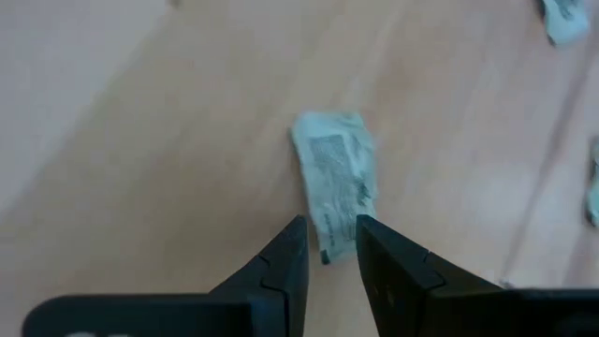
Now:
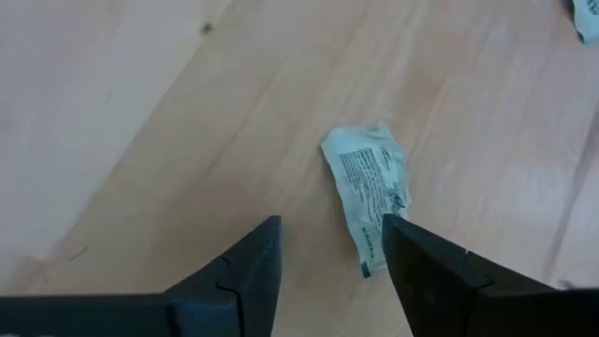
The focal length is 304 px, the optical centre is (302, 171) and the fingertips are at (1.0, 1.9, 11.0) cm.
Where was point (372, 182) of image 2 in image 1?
[338, 168]
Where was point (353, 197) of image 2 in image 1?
[319, 182]
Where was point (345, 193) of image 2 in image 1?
[311, 177]
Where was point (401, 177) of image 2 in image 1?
[369, 166]
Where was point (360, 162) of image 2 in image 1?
[329, 147]
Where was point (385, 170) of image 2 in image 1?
[353, 158]
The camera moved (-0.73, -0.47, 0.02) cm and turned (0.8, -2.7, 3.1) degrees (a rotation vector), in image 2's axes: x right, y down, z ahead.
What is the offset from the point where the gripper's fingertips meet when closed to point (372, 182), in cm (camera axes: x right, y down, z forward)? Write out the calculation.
Match in image 1: (338, 168)
Lens distortion: small
With the camera's turn undone = (338, 168) rotated by (-0.8, 2.7, -3.1) degrees = (353, 170)
Disparity in x = 353 - 372 = -19 px
Pixels from centre = 353 - 302 = 51 px
Depth = (focal length * move right - pixels from centre * move ahead) / disparity = (304 * (-0.73) - 51 * 0.02) / (-19) = (-221.92 - 1.02) / (-19) = -222.94 / (-19) = 11.7 cm
Right of the camera = (x - centre x) * depth / focal length = (372 - 302) * 11.7 / 304 = 2.7 cm
Down from the camera = (y - centre y) * depth / focal length = (182 - 171) * 11.7 / 304 = 0.4 cm
Offset = (right, down, depth) - fingertips = (2.7, 0.4, 11.7) - (1.0, 1.9, 11.0) = (1.7, -1.5, 0.7) cm
Would the fingertips close on that exact spot? maybe
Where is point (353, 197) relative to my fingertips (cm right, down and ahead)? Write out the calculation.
Match in image 1: (319, 182)
Lens distortion: small
With the camera's turn undone = (319, 182) rotated by (-0.8, 2.7, -3.1) degrees = (334, 185)
Disparity in x = 334 - 353 = -19 px
Pixels from centre = 334 - 302 = 32 px
Depth = (focal length * move right - pixels from centre * move ahead) / disparity = (304 * (-0.73) - 32 * 0.02) / (-19) = (-221.92 - 0.64) / (-19) = -222.56 / (-19) = 11.7 cm
Right of the camera = (x - centre x) * depth / focal length = (353 - 302) * 11.7 / 304 = 2.0 cm
Down from the camera = (y - centre y) * depth / focal length = (197 - 171) * 11.7 / 304 = 1.0 cm
Offset = (right, down, depth) - fingertips = (2.0, 1.0, 11.7) - (1.0, 1.9, 11.0) = (1.0, -0.9, 0.7) cm
Would the fingertips close on that exact spot? maybe
